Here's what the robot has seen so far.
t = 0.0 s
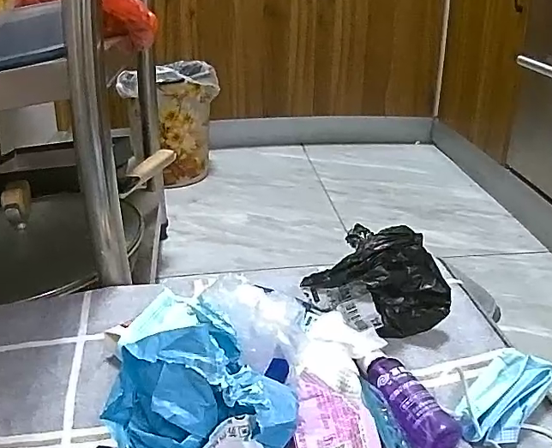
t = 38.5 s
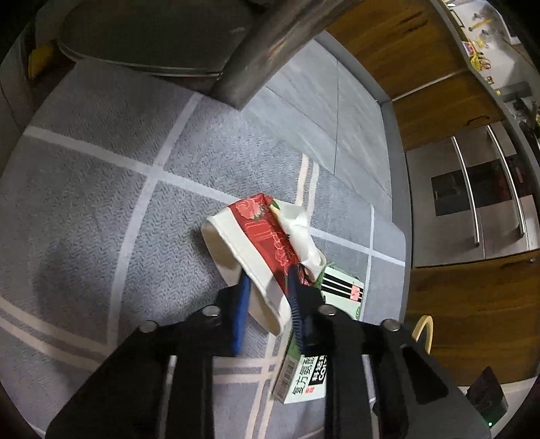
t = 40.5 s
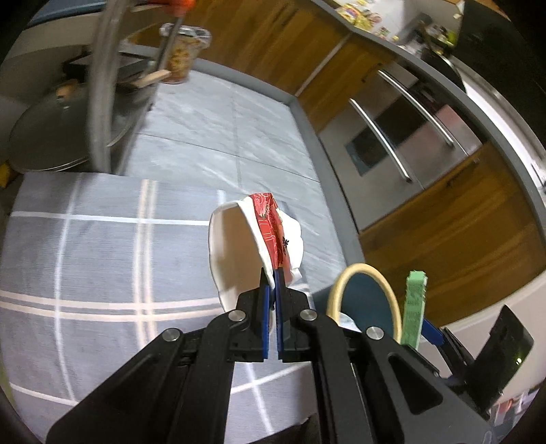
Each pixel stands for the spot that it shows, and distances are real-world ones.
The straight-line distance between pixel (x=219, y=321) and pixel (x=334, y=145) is 101.6 cm.
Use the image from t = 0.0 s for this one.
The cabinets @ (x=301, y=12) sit 147.9 cm from the camera.
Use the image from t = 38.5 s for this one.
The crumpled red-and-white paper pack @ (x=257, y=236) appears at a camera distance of 12.1 cm.
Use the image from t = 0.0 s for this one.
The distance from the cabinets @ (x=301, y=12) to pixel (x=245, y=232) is 74.0 cm.
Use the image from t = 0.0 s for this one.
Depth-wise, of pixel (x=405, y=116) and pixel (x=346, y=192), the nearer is pixel (x=346, y=192).
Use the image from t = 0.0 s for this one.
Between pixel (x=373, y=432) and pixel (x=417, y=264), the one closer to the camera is pixel (x=373, y=432).
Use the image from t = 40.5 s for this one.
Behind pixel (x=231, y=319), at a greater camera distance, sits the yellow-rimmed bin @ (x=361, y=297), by 40.2 cm.
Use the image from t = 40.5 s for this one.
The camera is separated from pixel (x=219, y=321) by 7.4 cm.
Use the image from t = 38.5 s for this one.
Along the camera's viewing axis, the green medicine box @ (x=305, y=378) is 13.4 cm out.
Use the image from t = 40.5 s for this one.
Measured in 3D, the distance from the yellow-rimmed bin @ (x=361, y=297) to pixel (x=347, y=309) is 6.5 cm.
